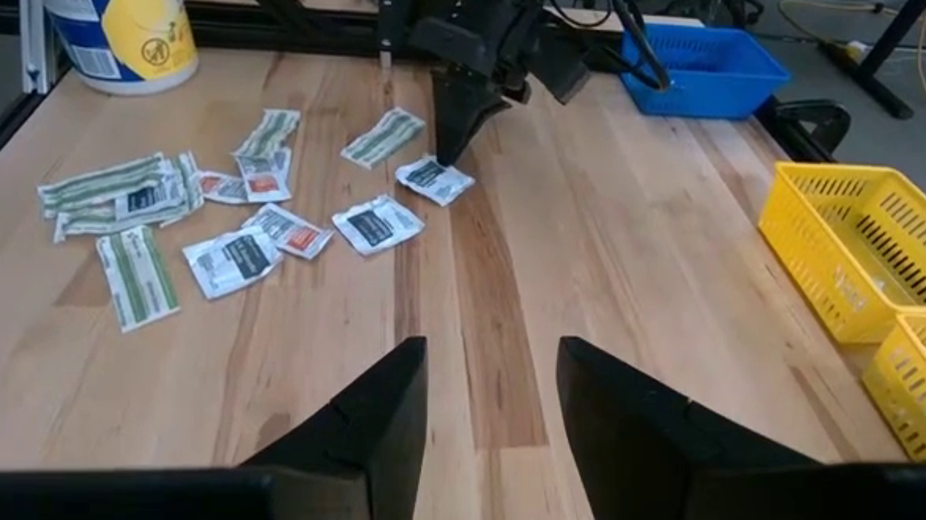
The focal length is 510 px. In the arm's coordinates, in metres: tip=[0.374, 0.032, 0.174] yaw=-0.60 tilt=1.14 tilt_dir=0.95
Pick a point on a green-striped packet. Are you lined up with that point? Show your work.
Green-striped packet: at (145, 301)
Going straight down, the gripper lands: below the image
Offset right in the image ~ -0.196 m
Offset up in the image ~ 0.145 m
Image right, in the arm's axes = (cos(yaw), sin(yaw)) = (cos(-0.60), sin(-0.60)) = (0.825, -0.565)
Image up, in the arm's axes = (-sin(yaw), cos(yaw)) = (0.565, 0.825)
Move = offset right * image right + offset up * image up = -0.196 * (0.825, -0.565) + 0.145 * (0.565, 0.825) = (-0.080, 0.230) m
New position = tip + move = (0.374, 0.032) + (-0.080, 0.230) = (0.294, 0.262) m
Distance to move = sqrt((-0.080)**2 + 0.230**2) = 0.244 m
Lined up (within 0.02 m)? 0.244 >= 0.02, so no
